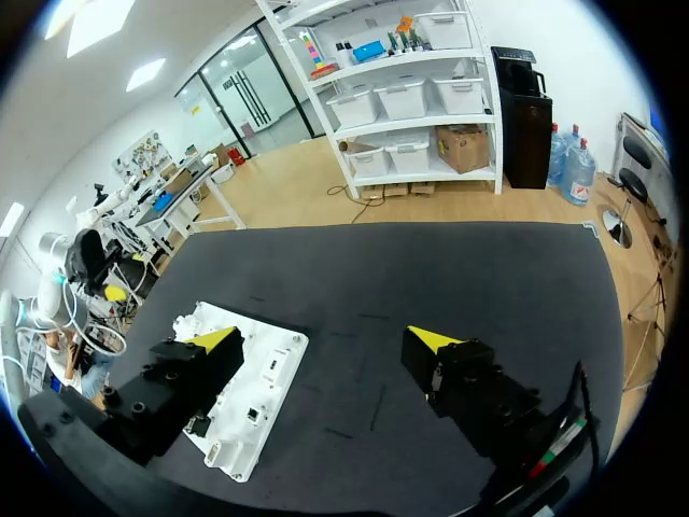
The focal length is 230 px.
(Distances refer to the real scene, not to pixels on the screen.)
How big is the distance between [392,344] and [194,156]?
13.653 feet

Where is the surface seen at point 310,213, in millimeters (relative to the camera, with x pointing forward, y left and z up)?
(1807, 176, 310)

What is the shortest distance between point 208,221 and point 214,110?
211.7 centimetres

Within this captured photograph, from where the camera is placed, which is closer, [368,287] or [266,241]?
[368,287]

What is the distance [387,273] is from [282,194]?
6.881 ft

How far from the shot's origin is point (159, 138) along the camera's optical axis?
2.644 meters

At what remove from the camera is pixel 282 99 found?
8.872 feet

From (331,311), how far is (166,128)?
4328 millimetres

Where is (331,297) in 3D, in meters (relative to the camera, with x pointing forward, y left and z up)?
(0.336, 0.002, -0.068)

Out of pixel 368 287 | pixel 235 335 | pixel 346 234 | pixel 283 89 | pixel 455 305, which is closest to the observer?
pixel 235 335

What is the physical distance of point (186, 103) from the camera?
2.781m

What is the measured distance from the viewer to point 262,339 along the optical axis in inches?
12.66

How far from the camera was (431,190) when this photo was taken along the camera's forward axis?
4.605 ft

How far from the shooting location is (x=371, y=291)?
316 mm

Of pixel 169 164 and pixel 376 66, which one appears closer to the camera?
pixel 376 66

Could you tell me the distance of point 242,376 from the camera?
0.287 metres

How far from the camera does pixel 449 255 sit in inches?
11.78

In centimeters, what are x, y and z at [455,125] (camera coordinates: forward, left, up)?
(111.4, -77.4, 79.7)

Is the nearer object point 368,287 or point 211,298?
point 368,287

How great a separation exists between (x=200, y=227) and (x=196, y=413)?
2978 mm

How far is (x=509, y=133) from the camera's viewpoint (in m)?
0.932

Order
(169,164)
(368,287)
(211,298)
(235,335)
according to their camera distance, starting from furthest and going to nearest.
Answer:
(169,164) > (211,298) > (368,287) > (235,335)

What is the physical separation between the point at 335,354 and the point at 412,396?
11.3 centimetres
